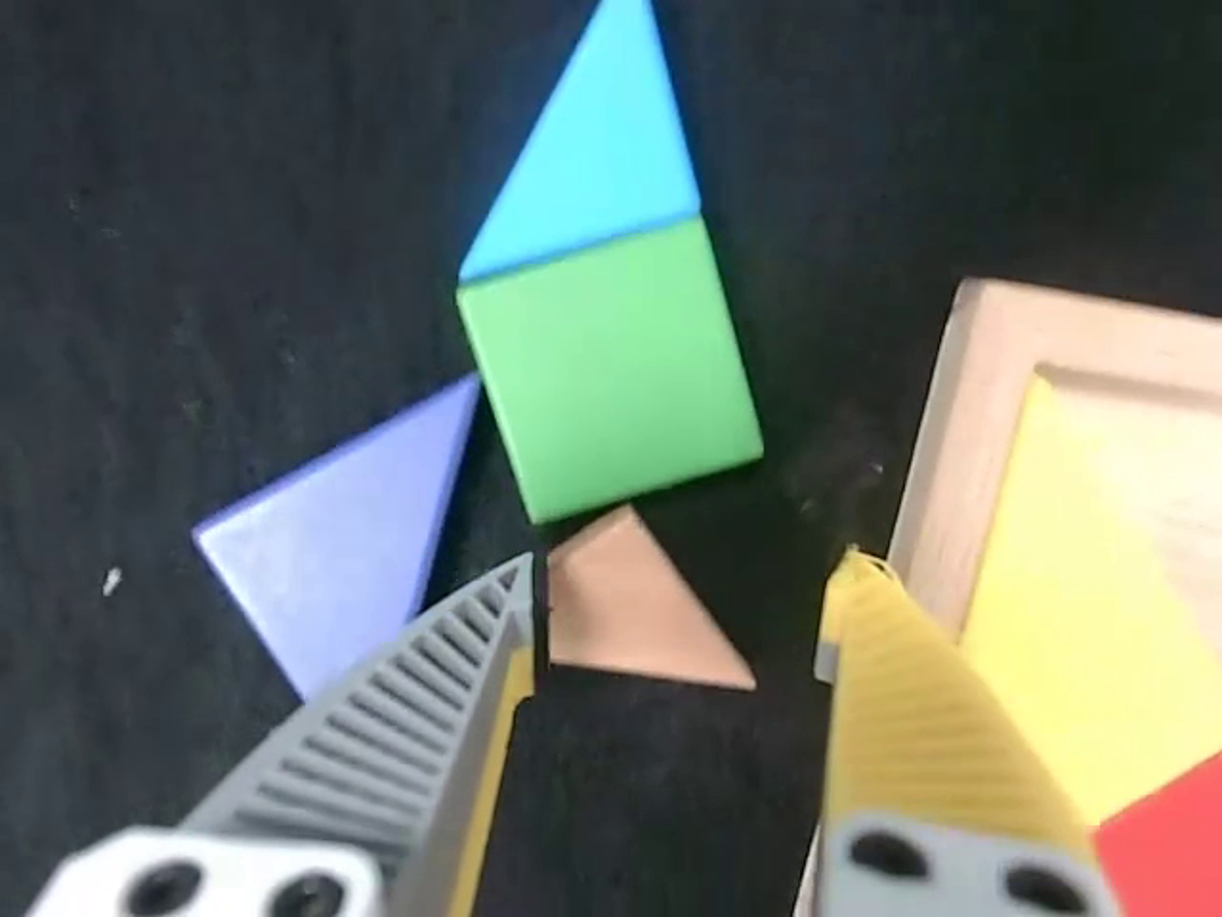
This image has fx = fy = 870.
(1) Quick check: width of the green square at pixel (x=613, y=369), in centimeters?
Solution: 3.4 cm.
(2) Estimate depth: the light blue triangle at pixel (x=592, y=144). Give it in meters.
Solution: 0.110 m.
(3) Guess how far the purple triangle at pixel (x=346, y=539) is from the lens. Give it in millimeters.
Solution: 121 mm.
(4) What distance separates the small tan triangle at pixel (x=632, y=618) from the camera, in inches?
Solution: 4.9 in.
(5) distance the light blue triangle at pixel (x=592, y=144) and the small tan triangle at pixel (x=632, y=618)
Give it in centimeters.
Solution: 6.4 cm.
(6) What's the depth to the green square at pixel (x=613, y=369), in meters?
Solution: 0.116 m.
